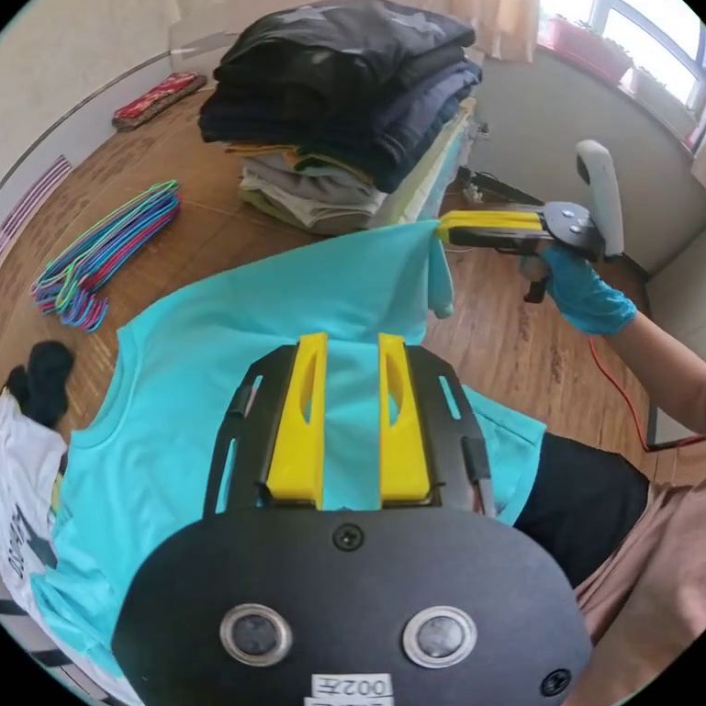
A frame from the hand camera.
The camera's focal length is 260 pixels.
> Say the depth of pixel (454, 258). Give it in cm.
about 128.1 centimeters
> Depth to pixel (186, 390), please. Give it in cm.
about 35.1 centimeters
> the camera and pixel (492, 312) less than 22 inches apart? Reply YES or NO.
NO
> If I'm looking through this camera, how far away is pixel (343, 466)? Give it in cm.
about 31.5 centimeters
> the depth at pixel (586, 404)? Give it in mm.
about 995 millimeters
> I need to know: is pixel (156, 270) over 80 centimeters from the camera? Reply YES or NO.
NO
